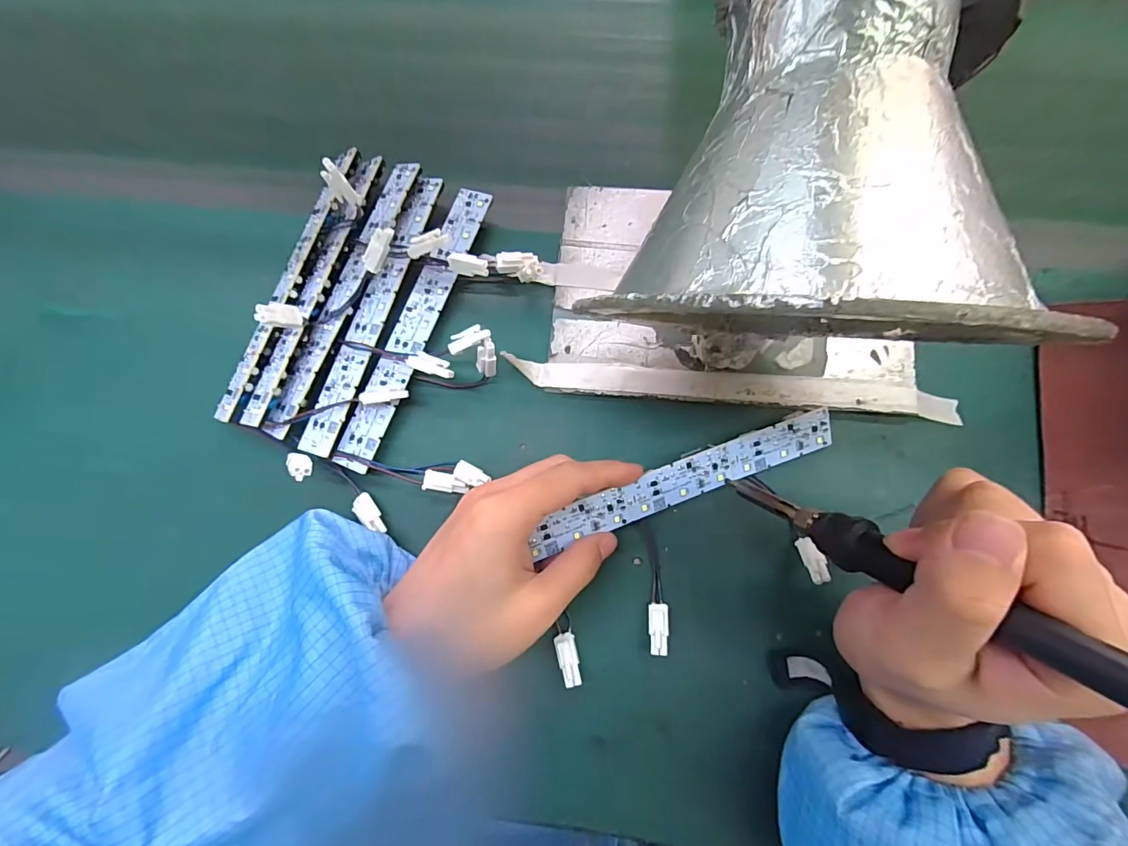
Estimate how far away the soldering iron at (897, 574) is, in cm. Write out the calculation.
Opposite edges: (728, 481), (1127, 682)
True span across the view ≈ 15.8 cm
Span in pixels = √((1127 - 728)² + (682 - 481)²) = 447 px
Focal length ≈ 480 px
Depth = focal length · true span / span in pixels = 480 · 15.8 / 447 = 17.0 cm
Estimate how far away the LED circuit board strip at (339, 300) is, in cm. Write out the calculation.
Opposite edges: (416, 164), (266, 432)
True span across the view ≈ 19.1 cm
Span in pixels = √((416 - 266)² + (432 - 164)²) = 307 px
Depth = focal length · true span / span in pixels = 480 · 19.1 / 307 = 29.9 cm
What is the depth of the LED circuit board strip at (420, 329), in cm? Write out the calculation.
Opposite edges: (479, 192), (347, 468)
True span across the view ≈ 19.0 cm
Span in pixels = √((479 - 347)² + (468 - 192)²) = 306 px
Depth = focal length · true span / span in pixels = 480 · 19.0 / 306 = 29.8 cm
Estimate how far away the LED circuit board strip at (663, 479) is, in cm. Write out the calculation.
Opposite edges: (530, 542), (830, 420)
True span across the view ≈ 17.9 cm
Span in pixels = √((830 - 530)² + (542 - 420)²) = 324 px
Depth = focal length · true span / span in pixels = 480 · 17.9 / 324 = 26.5 cm
